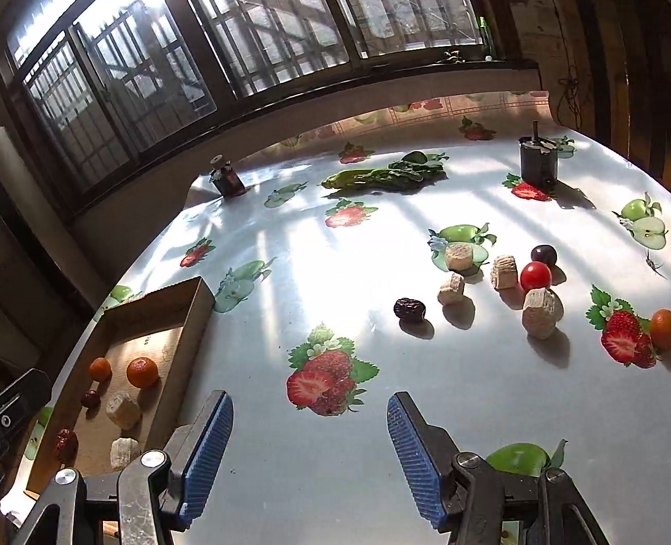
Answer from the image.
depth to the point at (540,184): 359 millimeters
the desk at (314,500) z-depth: 162 millimeters
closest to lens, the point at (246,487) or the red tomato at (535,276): the point at (246,487)
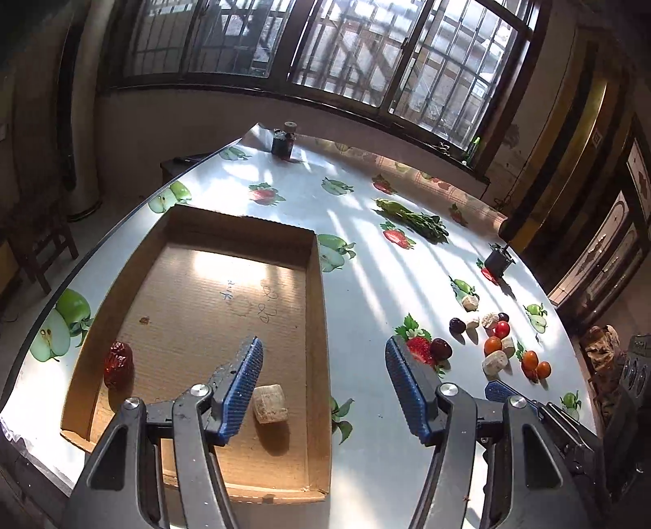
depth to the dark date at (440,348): 271 millimeters
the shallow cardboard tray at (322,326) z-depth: 225 millimeters
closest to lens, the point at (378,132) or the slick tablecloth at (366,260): the slick tablecloth at (366,260)
